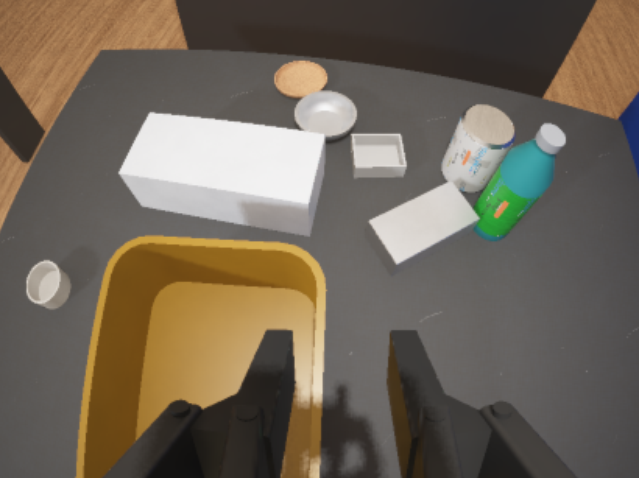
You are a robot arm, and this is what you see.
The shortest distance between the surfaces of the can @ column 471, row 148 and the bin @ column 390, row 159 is 0.06 meters.
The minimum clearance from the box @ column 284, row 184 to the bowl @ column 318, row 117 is 0.04 meters.
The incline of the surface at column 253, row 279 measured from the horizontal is 89 deg.
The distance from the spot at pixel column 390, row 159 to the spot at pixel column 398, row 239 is 0.15 meters.
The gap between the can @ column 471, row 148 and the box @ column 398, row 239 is 0.02 meters.
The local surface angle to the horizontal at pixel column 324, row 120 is 0 deg.
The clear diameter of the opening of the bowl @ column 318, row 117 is 0.08 meters.
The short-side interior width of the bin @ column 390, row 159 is 0.05 meters.
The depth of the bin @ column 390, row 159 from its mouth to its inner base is 0.02 meters.
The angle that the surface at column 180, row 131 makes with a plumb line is 90 deg.
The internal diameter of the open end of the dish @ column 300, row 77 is 0.08 meters.
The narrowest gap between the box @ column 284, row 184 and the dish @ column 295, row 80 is 0.13 meters.
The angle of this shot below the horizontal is 65 deg.
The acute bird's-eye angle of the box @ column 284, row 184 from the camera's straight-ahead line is 80 deg.
